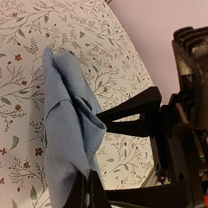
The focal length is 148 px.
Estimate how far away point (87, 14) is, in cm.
47.0
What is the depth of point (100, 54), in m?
0.439
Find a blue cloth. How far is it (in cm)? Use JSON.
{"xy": [66, 143], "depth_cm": 10.4}
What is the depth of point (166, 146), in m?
0.132
